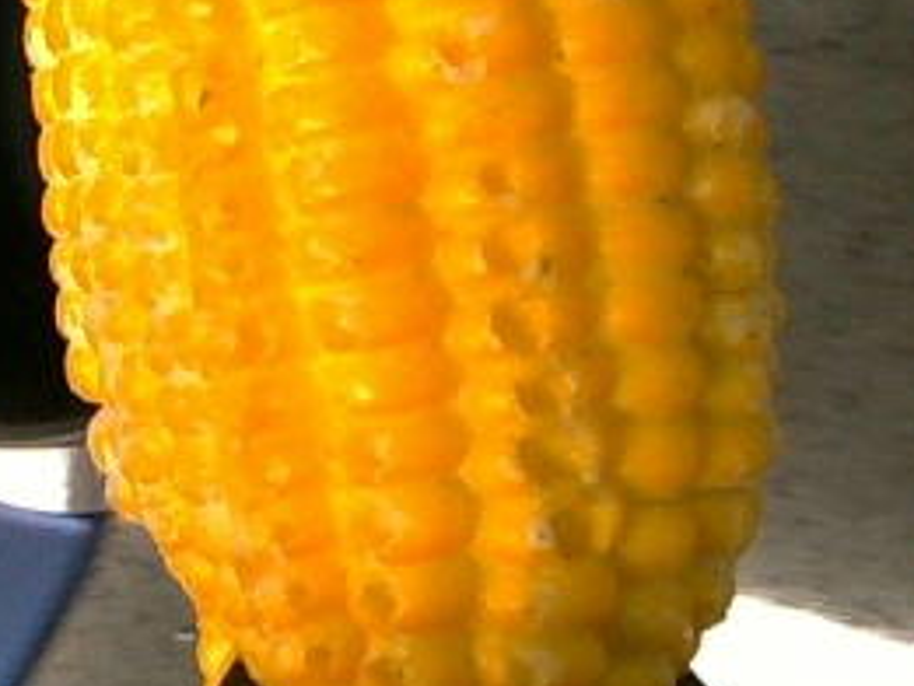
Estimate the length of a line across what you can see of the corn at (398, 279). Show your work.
Actual size ≈ 4.5 cm
Endpoints: (62, 300), (771, 257)
Apparent size = √((771 − 62)² + (300 − 257)²) = 710 px
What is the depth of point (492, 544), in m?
0.075
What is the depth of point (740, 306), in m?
0.081
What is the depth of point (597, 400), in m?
0.076
